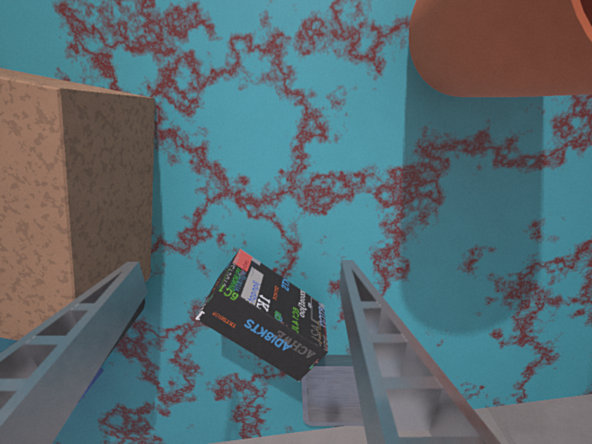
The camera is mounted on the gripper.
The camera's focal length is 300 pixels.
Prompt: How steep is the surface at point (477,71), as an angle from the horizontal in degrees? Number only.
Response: 88

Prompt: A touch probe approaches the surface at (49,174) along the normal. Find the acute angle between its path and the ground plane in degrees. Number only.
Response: 90

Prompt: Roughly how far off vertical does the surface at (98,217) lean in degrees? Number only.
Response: 0

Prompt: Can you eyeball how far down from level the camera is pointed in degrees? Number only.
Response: 70

